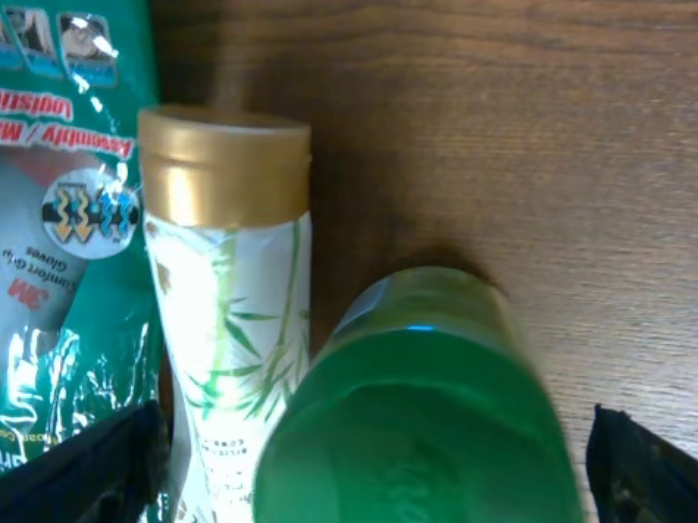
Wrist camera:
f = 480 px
Operator: For the surface at (578, 290) and the surface at (478, 382), which is farther from the camera?
Robot: The surface at (578, 290).
Operator: Out of the surface at (231, 178) and the surface at (645, 273), which one is the farther away?
Robot: The surface at (645, 273), I'd say.
Operator: How far is the surface at (216, 413) from where the picture was taken?
Robot: 5.7 inches.
Operator: Give me the range from the camera to the surface at (222, 49).
Robot: Estimated at 6.4 inches.
Operator: Tell me how far into the scene the surface at (517, 202) sits, measured from the camera.
Robot: The surface at (517, 202) sits about 6.0 inches away.
Operator: The surface at (645, 273) from the surface at (578, 290), distance?
Robot: Close to 0.8 inches.
